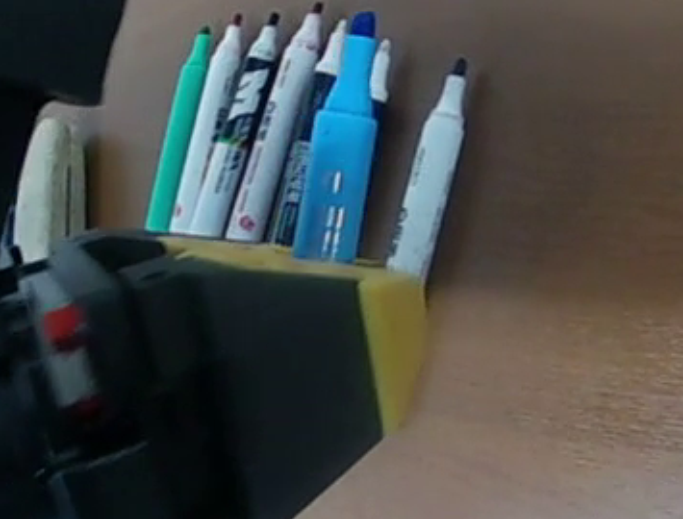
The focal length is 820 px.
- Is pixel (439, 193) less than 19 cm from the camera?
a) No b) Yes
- a
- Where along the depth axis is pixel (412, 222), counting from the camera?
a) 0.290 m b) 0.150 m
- a
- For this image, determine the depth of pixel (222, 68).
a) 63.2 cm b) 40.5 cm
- b
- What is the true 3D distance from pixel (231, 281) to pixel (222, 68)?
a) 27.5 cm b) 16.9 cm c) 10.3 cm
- a
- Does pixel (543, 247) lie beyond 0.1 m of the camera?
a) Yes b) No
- a
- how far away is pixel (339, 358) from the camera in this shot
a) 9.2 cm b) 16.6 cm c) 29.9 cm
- b
